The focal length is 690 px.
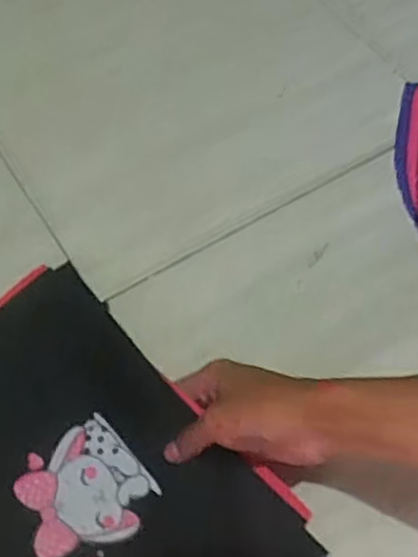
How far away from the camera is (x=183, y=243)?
0.616m

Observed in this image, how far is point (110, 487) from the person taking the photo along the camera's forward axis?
1.645ft

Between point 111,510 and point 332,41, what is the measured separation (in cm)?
51.9

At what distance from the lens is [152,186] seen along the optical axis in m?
0.634

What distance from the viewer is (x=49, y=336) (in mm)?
555

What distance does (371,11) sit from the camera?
2.527 feet

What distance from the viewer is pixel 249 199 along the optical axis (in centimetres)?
64.7

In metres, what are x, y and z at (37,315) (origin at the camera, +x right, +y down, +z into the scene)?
(-0.145, 0.031, 0.560)

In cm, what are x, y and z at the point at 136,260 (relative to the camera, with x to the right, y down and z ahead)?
(-6.7, -1.6, 60.9)

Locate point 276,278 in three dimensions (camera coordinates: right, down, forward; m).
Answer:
(0.055, 0.000, 0.609)

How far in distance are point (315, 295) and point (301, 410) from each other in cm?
18.1

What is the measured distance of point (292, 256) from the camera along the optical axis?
62.3cm

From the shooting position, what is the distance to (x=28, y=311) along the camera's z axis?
1.839ft

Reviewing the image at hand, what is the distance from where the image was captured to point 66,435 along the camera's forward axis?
0.522 metres

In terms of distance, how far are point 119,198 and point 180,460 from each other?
0.824 feet

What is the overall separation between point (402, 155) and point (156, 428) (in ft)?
1.190

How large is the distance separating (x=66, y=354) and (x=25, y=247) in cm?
11.3
